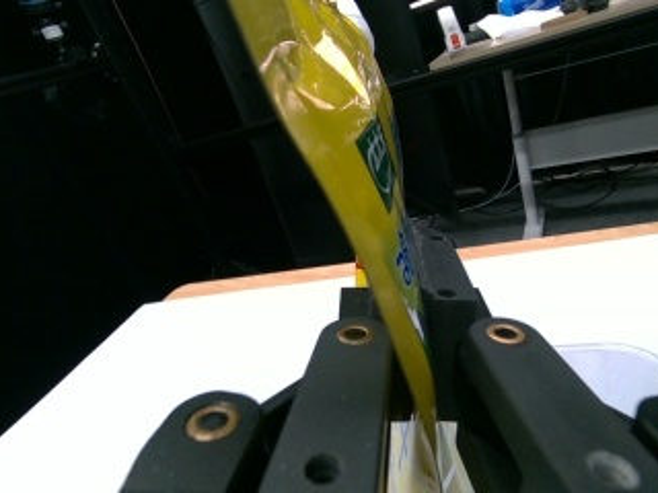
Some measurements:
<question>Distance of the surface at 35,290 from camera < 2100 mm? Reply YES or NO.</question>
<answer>YES</answer>
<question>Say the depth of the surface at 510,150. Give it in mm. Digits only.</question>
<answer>1844</answer>
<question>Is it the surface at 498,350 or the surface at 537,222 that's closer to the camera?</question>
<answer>surface at 498,350</answer>
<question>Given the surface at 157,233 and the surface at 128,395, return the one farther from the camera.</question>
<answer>surface at 157,233</answer>
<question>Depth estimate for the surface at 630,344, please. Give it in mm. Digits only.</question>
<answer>288</answer>
